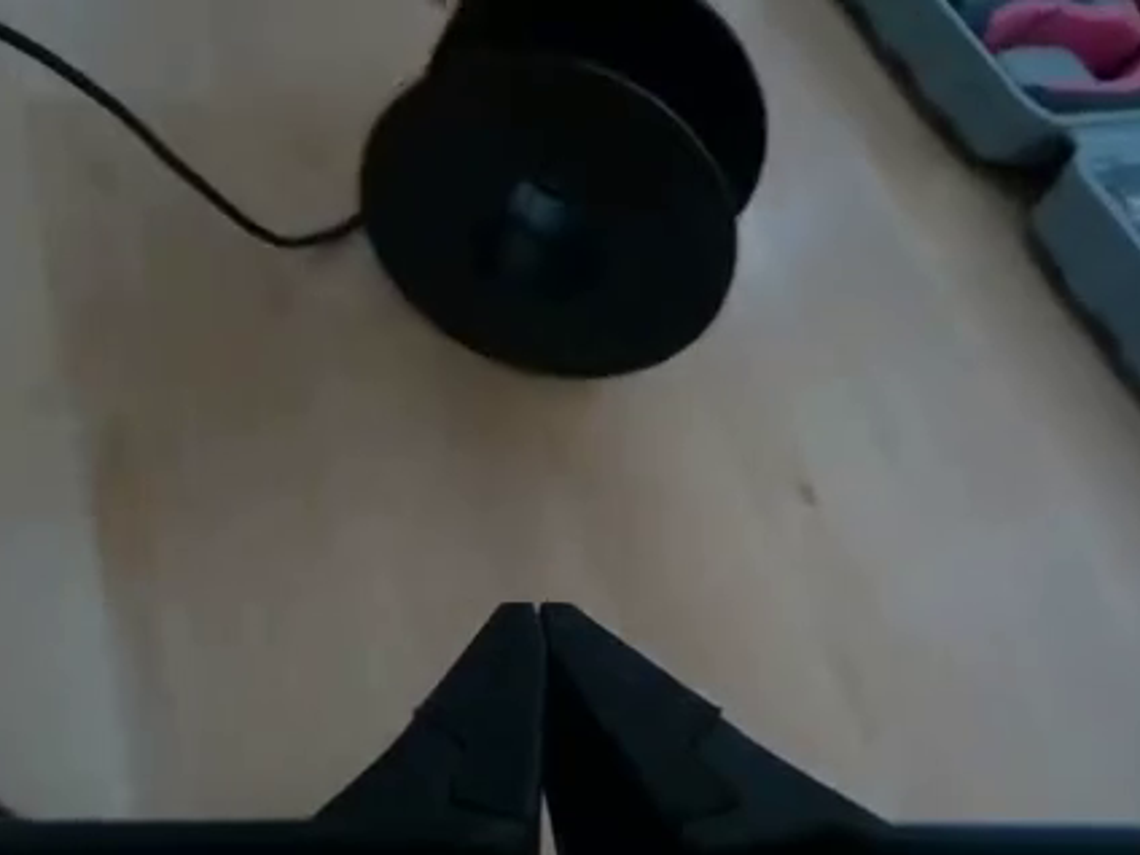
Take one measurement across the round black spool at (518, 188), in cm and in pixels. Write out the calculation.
Physical size ≈ 7.1 cm
Endpoints: (364, 188), (754, 188)
Size in pixels = 754 − 364 = 390 px
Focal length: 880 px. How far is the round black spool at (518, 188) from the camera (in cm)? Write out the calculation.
Depth = focal length × physical size / size in pixels = 880 × 7.1 / 390 = 16.0 cm
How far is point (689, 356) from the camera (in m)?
0.202
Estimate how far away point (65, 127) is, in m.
0.178
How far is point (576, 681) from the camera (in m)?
0.081
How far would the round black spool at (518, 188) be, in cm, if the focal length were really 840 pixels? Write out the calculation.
Depth = focal length × physical size / size in pixels = 840 × 7.1 / 390 = 15.3 cm
